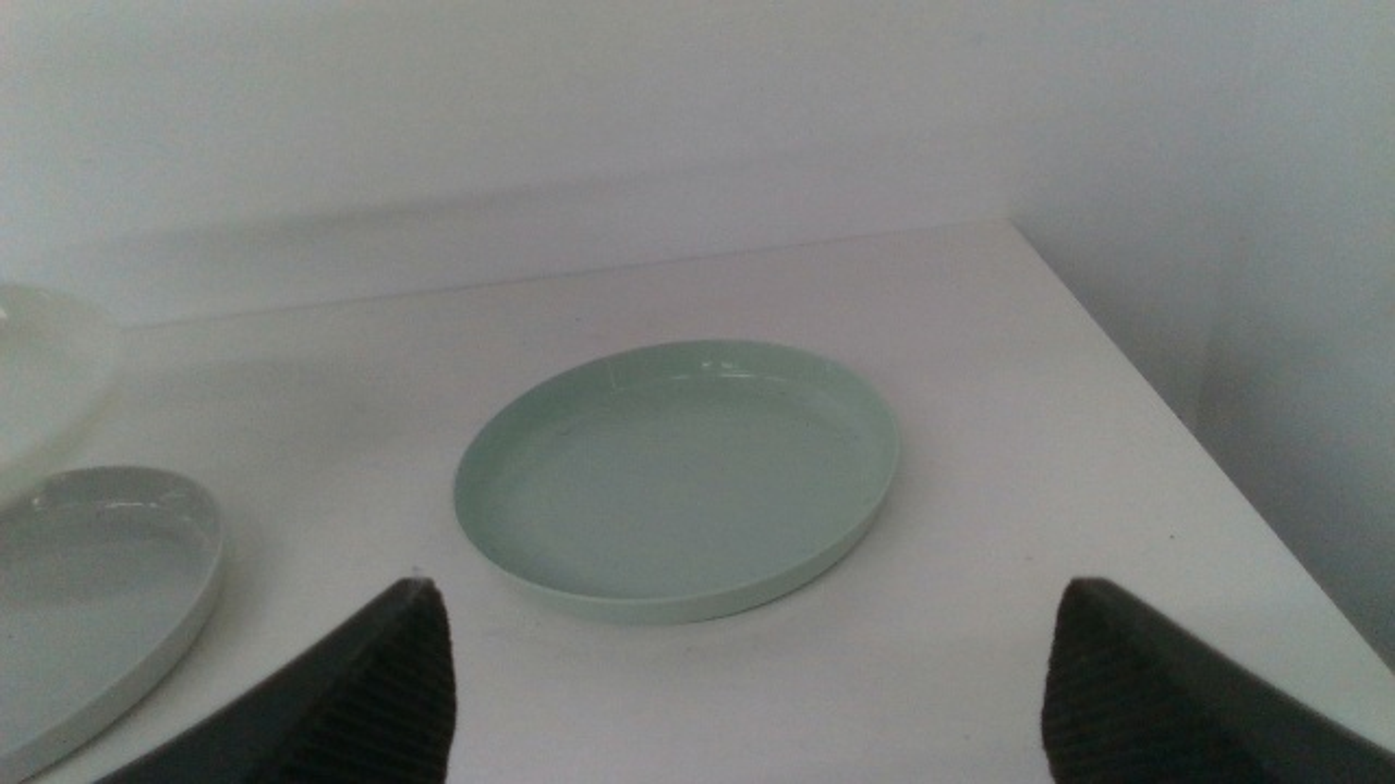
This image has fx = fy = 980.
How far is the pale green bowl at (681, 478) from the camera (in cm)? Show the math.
True size ≈ 18.0 cm
Edges: (456, 481), (892, 481)
Apparent size = 892 - 456 = 436 px
Distance from the camera = focal length × true size / apparent size = 980 × 18.0 / 436 = 40.5 cm
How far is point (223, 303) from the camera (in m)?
0.65
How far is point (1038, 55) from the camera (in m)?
0.58
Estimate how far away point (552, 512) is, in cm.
41.4
